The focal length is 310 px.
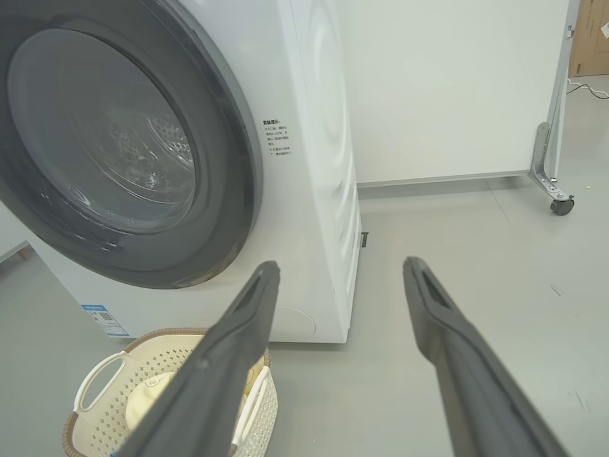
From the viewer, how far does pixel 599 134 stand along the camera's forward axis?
4.129 feet

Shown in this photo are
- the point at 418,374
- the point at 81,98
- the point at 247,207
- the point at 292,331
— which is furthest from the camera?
the point at 292,331

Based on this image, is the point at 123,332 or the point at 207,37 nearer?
the point at 207,37

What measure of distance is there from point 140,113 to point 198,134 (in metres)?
0.124

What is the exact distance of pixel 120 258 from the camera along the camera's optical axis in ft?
1.860

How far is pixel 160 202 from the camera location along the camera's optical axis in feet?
1.868

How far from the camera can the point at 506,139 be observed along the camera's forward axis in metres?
0.943

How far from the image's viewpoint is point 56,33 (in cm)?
41.0

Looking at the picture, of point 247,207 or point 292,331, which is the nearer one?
point 247,207

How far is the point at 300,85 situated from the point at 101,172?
1.324 feet

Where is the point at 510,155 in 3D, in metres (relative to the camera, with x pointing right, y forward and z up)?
(0.683, 0.967, 0.241)

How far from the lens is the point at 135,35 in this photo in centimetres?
36.4

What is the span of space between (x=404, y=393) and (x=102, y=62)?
676 mm

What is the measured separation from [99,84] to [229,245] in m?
0.281

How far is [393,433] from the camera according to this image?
495 millimetres

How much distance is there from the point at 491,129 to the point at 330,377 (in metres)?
0.876

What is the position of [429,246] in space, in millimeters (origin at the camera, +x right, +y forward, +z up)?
(356, 868, -53)

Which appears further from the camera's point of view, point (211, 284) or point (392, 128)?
point (392, 128)

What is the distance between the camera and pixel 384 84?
3.034 ft

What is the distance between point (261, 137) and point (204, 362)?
375 millimetres

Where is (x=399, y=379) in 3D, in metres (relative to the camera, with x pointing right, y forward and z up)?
(0.176, 0.565, -0.281)

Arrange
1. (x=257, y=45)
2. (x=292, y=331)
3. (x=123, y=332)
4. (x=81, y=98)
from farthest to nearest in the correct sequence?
(x=123, y=332) > (x=292, y=331) > (x=81, y=98) > (x=257, y=45)

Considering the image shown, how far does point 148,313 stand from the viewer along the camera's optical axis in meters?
0.697
